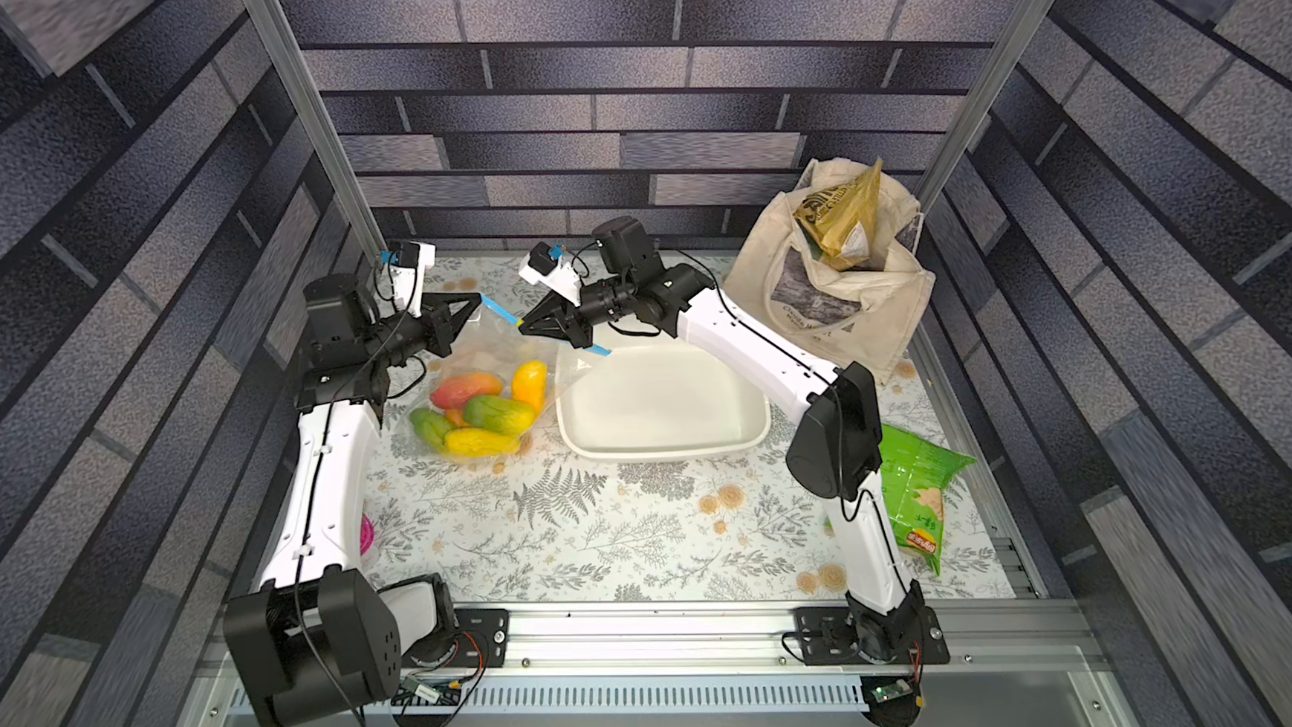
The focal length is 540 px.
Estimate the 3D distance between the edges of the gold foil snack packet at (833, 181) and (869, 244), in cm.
14.1
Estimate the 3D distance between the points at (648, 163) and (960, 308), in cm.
67.2
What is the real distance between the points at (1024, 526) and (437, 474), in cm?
97.6
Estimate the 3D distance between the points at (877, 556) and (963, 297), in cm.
63.7
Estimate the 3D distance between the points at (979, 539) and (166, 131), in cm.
128.6
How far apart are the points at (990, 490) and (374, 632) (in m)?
1.001
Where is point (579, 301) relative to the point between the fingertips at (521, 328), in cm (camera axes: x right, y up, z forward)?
8.8, 4.0, -5.0
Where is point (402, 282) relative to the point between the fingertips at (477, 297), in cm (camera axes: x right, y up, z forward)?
-7.1, 1.9, -9.2
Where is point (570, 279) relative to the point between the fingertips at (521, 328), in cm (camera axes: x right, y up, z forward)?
7.7, 6.9, -6.3
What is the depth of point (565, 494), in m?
0.889
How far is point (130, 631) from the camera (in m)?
0.625
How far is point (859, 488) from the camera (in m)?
0.577
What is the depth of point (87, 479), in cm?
57.1
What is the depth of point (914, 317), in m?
0.930
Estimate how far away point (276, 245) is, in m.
0.902
